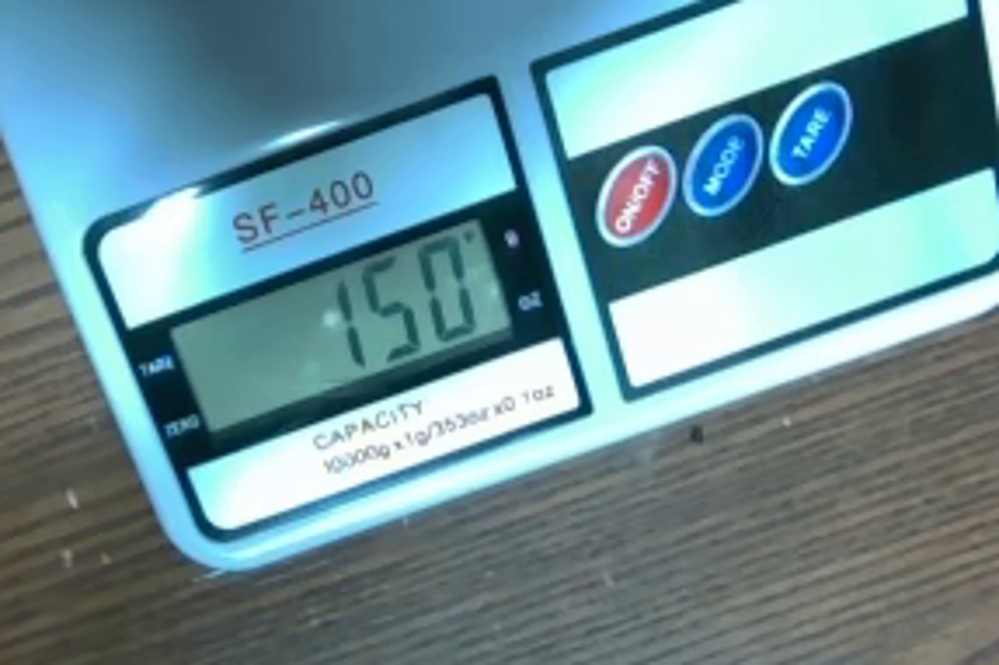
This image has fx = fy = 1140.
Based on the image, is the display less than 0.3 inches across? (yes/no) No
In the wrist camera image, which vertical direction is the display from the scale seen at (482, 200)? Reply with down or up. Down
